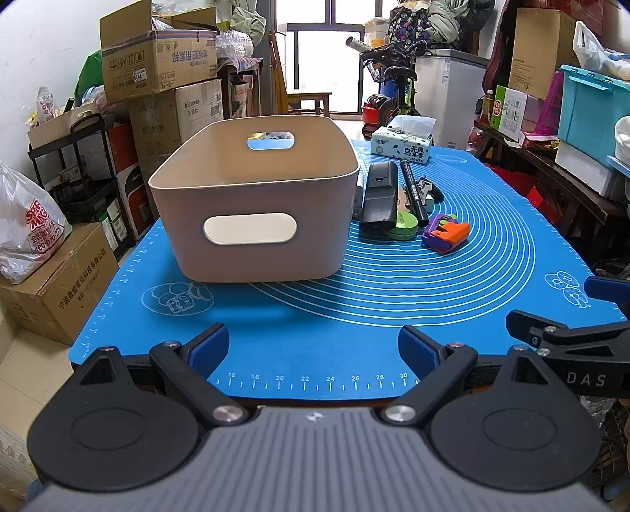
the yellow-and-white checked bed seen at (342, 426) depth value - not in frame
depth of point (244, 101) - 1.654 metres
range to the tissue box - 0.612 metres
blue mat in frame - yes
nearer to lens (point (95, 315) / point (199, 73)) - point (95, 315)
